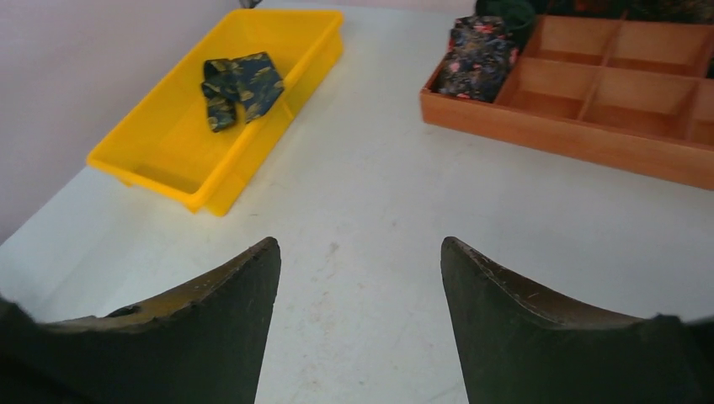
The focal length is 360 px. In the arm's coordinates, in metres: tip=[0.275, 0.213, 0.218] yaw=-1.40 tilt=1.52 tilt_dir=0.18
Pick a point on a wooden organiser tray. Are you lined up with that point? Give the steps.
Wooden organiser tray: pixel (603, 103)
Going straight down, the gripper lands at: (425, 360)
Offset right in the image ≈ 0.231 m
Offset up in the image ≈ 0.255 m
Image right, in the arm's axes = (cos(yaw), sin(yaw)) = (cos(-1.40), sin(-1.40)) = (0.170, -0.985)
Image up, in the arm's axes = (-sin(yaw), cos(yaw)) = (0.985, 0.170)
Move = offset right * image right + offset up * image up = 0.231 * (0.170, -0.985) + 0.255 * (0.985, 0.170) = (0.290, -0.184) m
New position = tip + move = (0.275, 0.213) + (0.290, -0.184) = (0.565, 0.029) m
Distance to move = sqrt(0.290^2 + (-0.184)^2) = 0.343 m
Lined up (within 0.02 m)? 0.343 >= 0.02, so no
